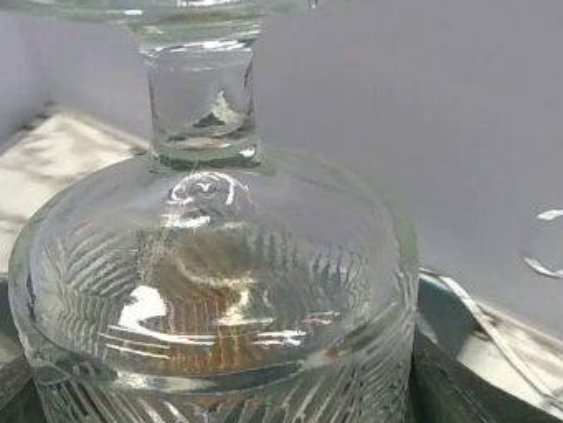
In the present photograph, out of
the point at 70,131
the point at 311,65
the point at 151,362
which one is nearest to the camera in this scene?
the point at 151,362

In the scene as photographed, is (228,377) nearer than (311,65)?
Yes

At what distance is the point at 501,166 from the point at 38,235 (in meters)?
0.57

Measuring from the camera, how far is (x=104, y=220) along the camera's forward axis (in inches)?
3.93

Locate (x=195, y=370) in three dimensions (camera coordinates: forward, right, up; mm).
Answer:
(82, -11, -21)

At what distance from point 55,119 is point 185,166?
886mm

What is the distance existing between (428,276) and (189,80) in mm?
683

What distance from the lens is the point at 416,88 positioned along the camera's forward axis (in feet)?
2.01

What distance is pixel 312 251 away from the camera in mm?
95

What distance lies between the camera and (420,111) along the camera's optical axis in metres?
0.63

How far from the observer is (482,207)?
653 millimetres

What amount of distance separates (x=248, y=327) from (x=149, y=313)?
13mm

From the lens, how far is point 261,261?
0.09 metres

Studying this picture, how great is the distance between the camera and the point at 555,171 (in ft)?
1.92

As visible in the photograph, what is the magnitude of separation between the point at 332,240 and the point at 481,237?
61.2 centimetres

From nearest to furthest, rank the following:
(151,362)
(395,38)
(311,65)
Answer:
1. (151,362)
2. (395,38)
3. (311,65)

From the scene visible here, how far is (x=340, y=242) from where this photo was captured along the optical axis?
98 millimetres

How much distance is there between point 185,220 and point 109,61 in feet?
2.59

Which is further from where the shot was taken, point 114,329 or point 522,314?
point 522,314

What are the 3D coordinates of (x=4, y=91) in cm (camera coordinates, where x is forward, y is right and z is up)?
(90.3, -38.6, 16.5)

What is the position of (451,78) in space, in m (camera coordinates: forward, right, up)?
(0.588, 0.151, 0.117)

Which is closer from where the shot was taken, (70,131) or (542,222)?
(542,222)

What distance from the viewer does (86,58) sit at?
85.5 cm
